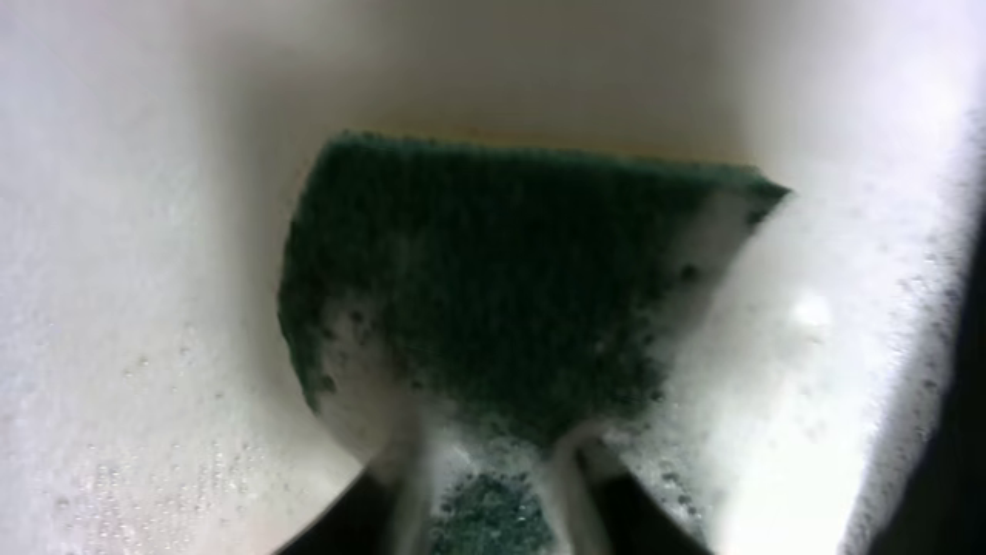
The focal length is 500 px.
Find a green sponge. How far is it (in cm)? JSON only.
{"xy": [501, 244], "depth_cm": 7.5}
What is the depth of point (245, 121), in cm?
8.1
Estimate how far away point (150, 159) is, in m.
0.082
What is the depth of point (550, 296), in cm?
7.7
